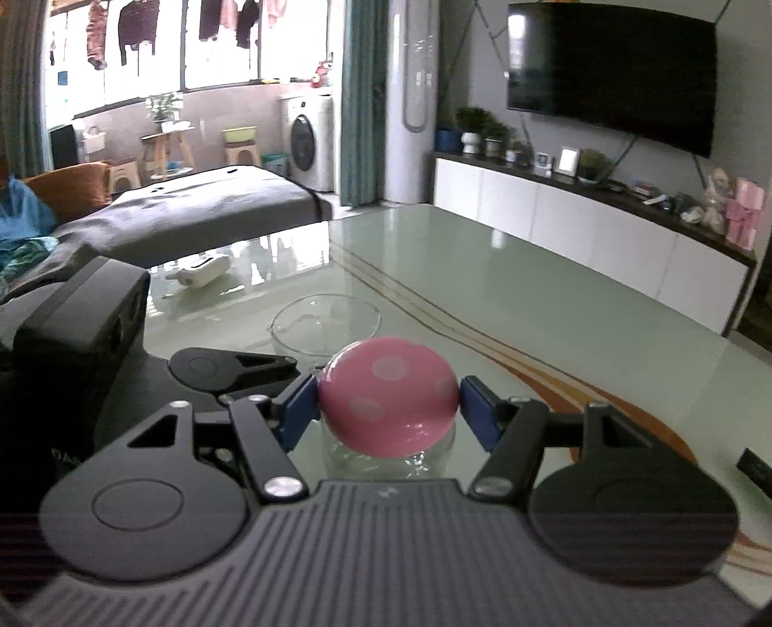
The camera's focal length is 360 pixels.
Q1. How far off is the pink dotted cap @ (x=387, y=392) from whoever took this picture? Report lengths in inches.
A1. 4.8 in

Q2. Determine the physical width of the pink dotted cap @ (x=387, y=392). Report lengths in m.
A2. 0.050 m

